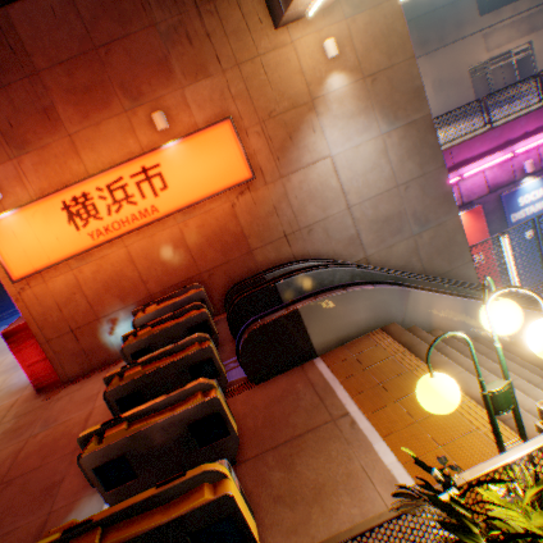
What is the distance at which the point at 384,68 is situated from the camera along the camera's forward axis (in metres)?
11.0

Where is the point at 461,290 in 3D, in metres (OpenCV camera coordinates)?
(4.46, 0.44, 9.99)

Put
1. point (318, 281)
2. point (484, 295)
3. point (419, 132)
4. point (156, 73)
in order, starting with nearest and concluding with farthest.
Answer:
point (484, 295) < point (318, 281) < point (156, 73) < point (419, 132)

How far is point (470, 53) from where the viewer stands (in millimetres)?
36969

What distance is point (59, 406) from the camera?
9.75 metres

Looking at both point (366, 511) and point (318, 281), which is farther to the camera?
point (318, 281)

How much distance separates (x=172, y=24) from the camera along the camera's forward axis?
9718mm

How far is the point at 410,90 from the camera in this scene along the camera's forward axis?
442 inches

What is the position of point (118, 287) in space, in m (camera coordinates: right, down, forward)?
(-4.13, 0.43, 10.76)

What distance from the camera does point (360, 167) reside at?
37.4 feet

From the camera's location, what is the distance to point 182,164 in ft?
33.6

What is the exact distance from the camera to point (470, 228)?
1710 cm

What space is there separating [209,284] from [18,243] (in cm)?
491

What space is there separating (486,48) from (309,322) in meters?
40.8

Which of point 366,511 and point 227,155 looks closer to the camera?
point 366,511

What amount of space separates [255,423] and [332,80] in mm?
8755

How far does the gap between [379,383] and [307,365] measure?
1.51 meters

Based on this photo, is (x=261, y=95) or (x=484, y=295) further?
(x=261, y=95)

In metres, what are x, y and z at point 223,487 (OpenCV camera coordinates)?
(-0.45, 1.99, 3.76)

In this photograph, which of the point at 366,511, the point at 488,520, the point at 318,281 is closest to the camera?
the point at 488,520

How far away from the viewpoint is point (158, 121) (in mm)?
9704

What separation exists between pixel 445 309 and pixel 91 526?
6.51 m

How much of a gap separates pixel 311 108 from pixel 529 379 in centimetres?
793
